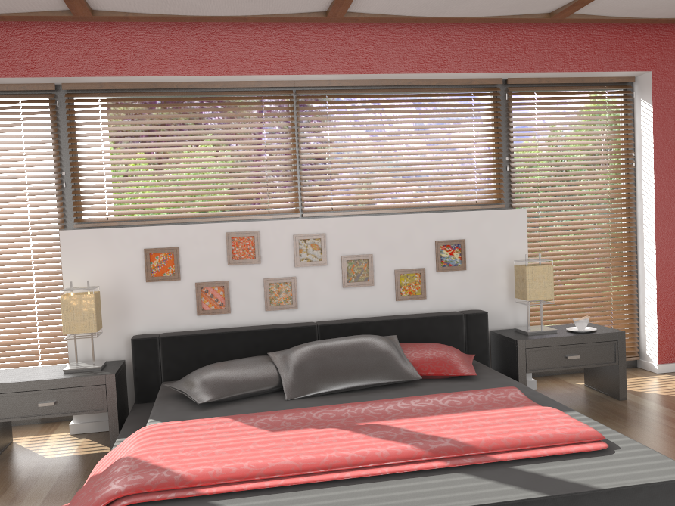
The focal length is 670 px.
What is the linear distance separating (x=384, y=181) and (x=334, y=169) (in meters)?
0.35

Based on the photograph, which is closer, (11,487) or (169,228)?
(11,487)

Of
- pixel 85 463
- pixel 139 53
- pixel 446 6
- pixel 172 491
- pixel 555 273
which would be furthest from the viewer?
pixel 555 273

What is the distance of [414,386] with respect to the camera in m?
3.43

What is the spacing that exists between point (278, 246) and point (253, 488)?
7.05 feet

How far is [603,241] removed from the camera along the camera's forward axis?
480 cm

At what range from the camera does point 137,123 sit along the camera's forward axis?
421 centimetres

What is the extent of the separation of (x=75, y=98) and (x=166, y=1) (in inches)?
43.4

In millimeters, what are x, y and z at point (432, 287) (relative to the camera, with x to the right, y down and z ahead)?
(609, 224, 4303)

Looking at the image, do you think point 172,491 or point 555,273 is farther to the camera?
point 555,273

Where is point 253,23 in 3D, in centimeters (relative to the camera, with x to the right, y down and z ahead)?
(-51, -141, 415)

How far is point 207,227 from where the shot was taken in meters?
4.04

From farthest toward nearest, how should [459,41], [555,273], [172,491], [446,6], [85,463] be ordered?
[555,273]
[459,41]
[446,6]
[85,463]
[172,491]

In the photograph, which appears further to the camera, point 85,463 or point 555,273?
point 555,273

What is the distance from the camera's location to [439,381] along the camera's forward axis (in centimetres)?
350

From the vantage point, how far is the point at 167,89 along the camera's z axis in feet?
14.0

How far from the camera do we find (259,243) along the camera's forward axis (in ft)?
13.4

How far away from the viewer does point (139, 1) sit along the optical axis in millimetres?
3479

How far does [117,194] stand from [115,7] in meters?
1.15

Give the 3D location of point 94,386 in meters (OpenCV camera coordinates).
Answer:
(-1.28, 0.71, 3.53)

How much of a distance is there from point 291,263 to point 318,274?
18cm

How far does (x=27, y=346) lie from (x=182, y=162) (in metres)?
1.50

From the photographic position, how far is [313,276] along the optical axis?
13.7 ft
